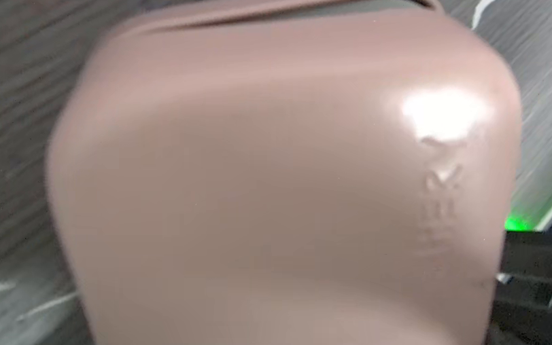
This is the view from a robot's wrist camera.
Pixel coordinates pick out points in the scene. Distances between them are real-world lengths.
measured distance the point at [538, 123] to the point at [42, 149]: 0.20 m
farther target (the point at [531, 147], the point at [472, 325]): the point at [531, 147]
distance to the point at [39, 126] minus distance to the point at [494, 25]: -0.07 m
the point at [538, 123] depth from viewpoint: 0.20 m
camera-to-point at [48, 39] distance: 0.07 m
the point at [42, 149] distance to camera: 0.08 m
